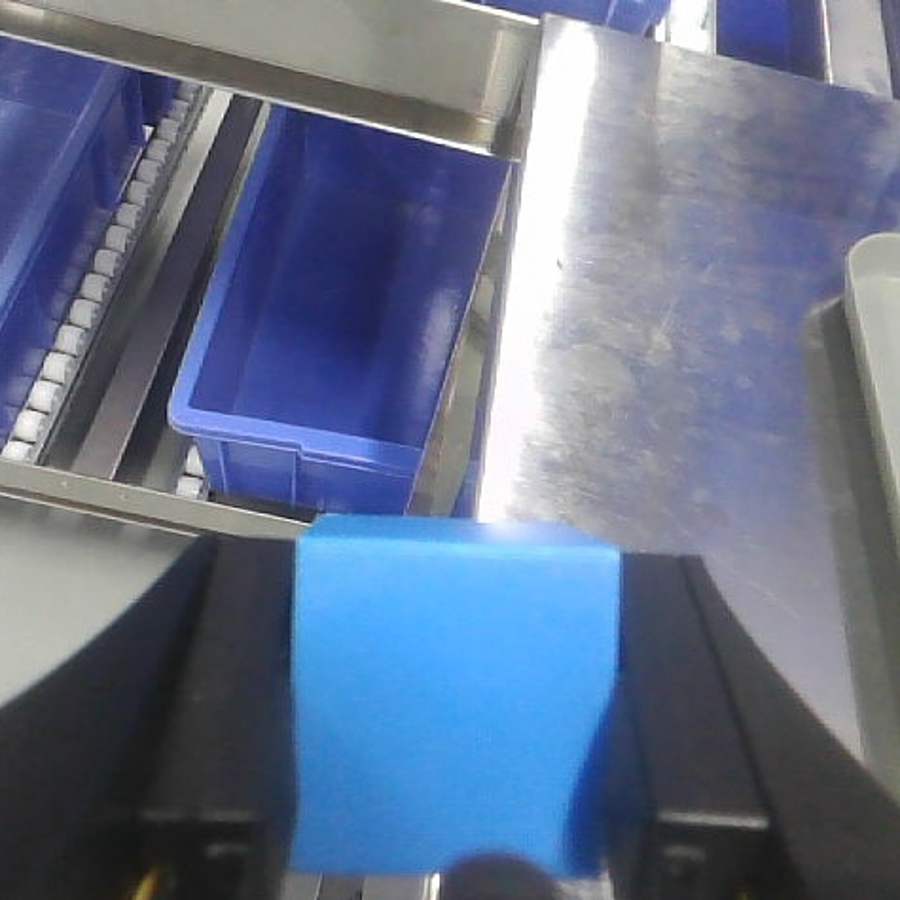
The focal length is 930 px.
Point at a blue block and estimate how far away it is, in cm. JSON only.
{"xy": [455, 643], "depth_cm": 9.7}
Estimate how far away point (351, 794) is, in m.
0.097
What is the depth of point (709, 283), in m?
0.374
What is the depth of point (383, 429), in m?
0.944
